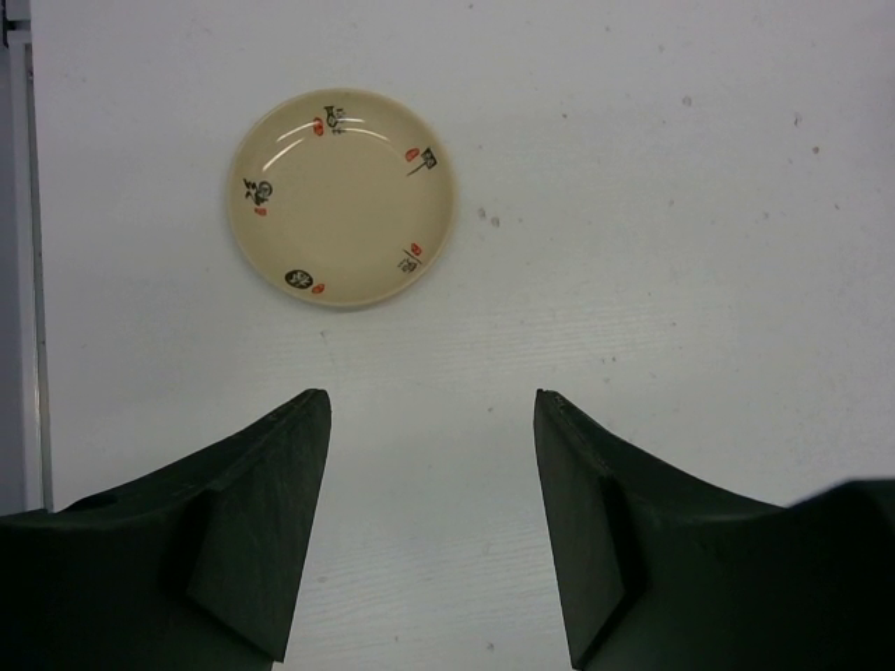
How far forward along the approach axis does the small cream plate at (343, 185) sit relative to the gripper's fingertips? A rough figure will do.
23 centimetres
The small cream plate at (343, 185), relative to the gripper: left side or right side?
left
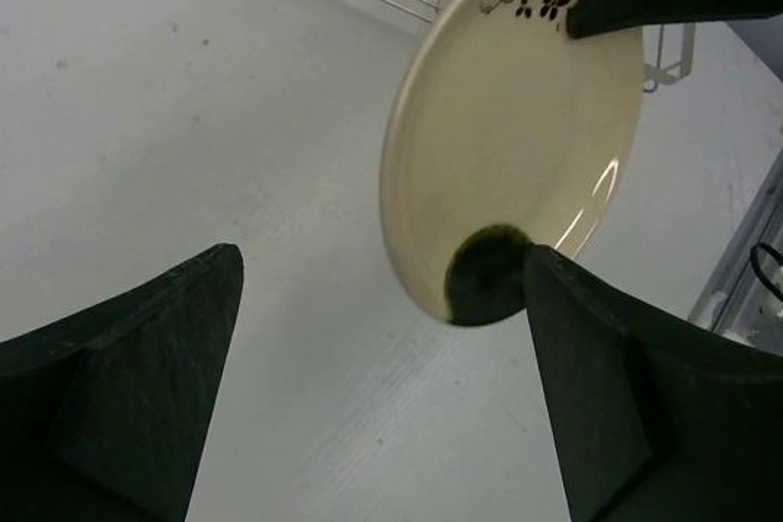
How far forward along the approach axis does the plate at (513, 121) sit relative to the gripper's fingertips? A rough figure will do.
9 centimetres
The plate at (513, 121), relative to the gripper: left side or right side?
right
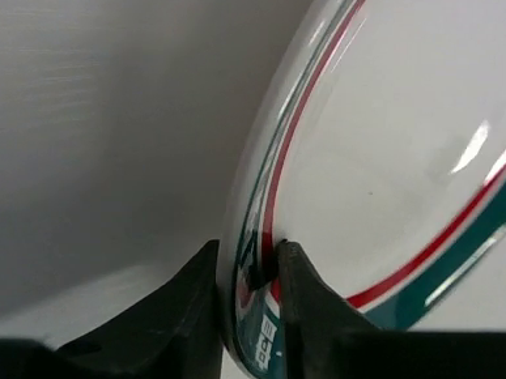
How far forward along the approach axis does the plate at (458, 46) sit relative to the gripper's fingertips? A rough figure will do.
6 centimetres
The plate at (458, 46), relative to the gripper: left side or right side?
right
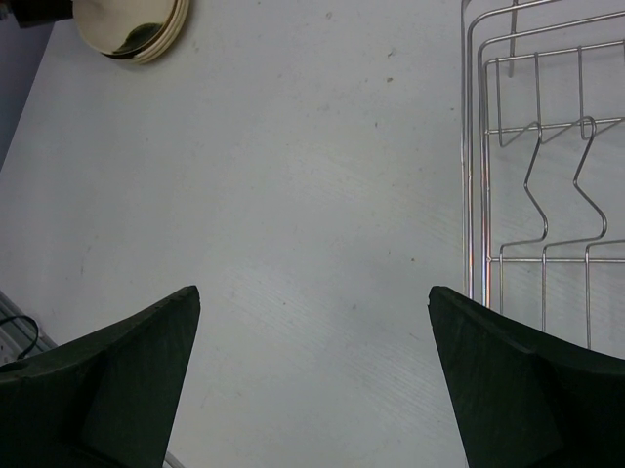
How far forward along the approach axis does the dish rack at (543, 141) sit relative to the gripper's fingertips? A rough figure will do.
19 centimetres
The dish rack at (543, 141), relative to the gripper: left side or right side?
right
